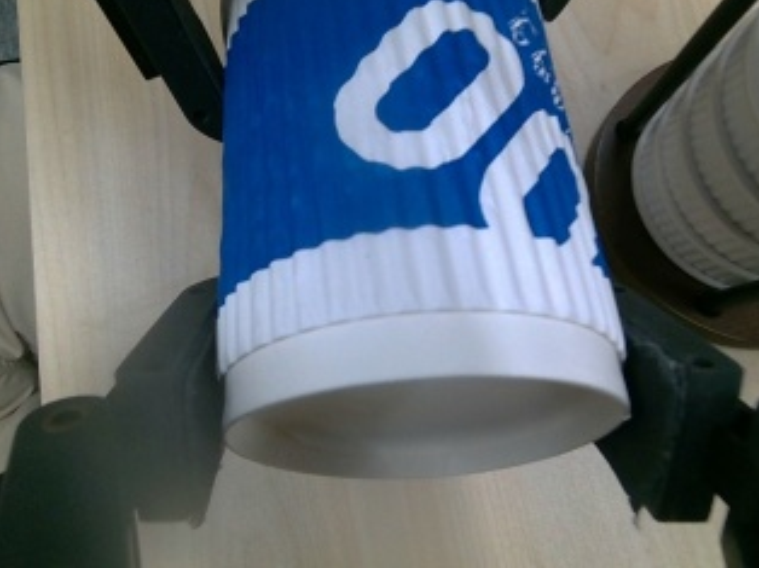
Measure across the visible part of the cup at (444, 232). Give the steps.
Physical size ≈ 4.9 cm
Edges: (223, 232), (593, 232)
Size in pixels = 593 - 223 = 370 px
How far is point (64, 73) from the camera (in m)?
0.22
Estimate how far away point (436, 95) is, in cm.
6.4
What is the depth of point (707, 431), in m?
0.07
